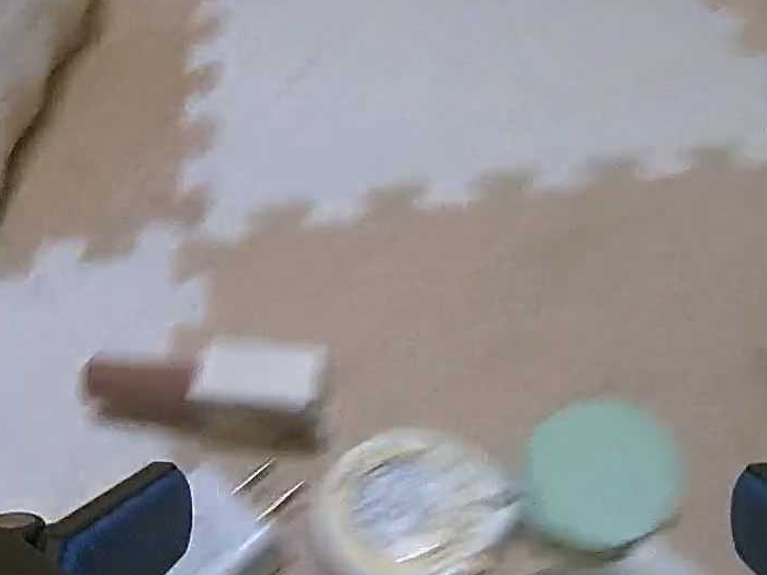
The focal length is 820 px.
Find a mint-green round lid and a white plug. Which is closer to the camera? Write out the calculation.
Mint-green round lid: at (600, 466), depth: about 23.9 cm
White plug: at (234, 555), depth: about 21.4 cm
Comparison: 21.4 < 23.9
Closer: white plug
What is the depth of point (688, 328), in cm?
28.8
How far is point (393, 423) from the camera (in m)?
0.266
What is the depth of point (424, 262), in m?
0.310
